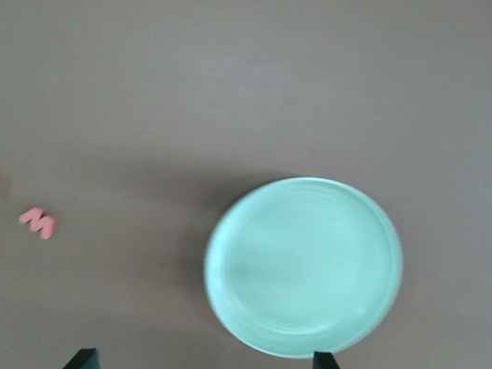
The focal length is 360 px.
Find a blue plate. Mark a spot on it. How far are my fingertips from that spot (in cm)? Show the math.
Where the fingertips would meet: pixel (209, 359), depth ≈ 16.4 cm
Blue plate: pixel (302, 265), depth ≈ 38.9 cm
Forward = object depth - fingertip depth = 38.9 - 16.4 = 22.5 cm
Right of the fingertips ≈ 8.5 cm
Down from the fingertips ≈ -1.9 cm
Distance = √(forward² + right² + down²) = √(22.5² + 8.5² + (-1.9)²) = 24.1 cm
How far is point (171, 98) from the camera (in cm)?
35.0
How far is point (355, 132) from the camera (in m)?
0.357
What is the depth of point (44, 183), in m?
0.373
